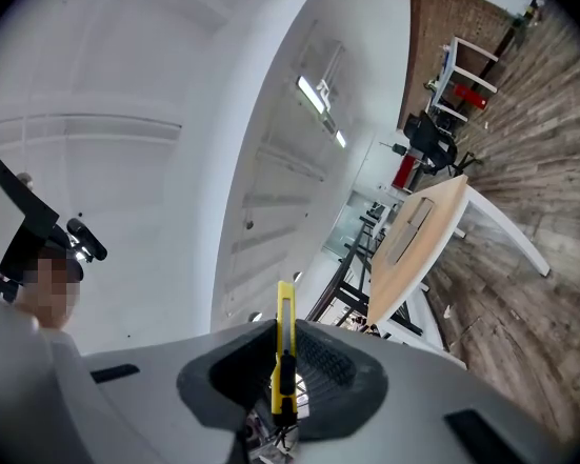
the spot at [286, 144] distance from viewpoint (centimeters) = 374.1
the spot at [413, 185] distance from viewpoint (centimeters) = 464.0
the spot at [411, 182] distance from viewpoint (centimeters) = 467.8
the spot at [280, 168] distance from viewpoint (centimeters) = 407.8
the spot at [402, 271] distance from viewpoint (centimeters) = 67.8
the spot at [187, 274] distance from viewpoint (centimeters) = 209.8
